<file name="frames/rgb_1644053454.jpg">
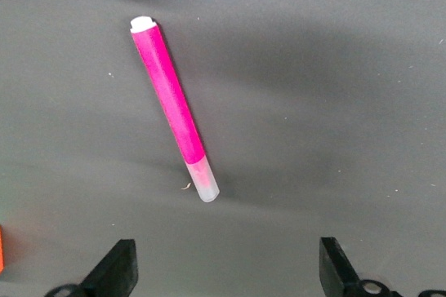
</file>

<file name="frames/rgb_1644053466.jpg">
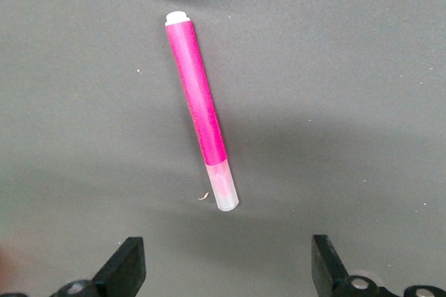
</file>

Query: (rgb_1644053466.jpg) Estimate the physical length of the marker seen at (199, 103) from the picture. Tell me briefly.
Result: At its longest, the marker seen at (199, 103) measures roughly 5.3 inches.
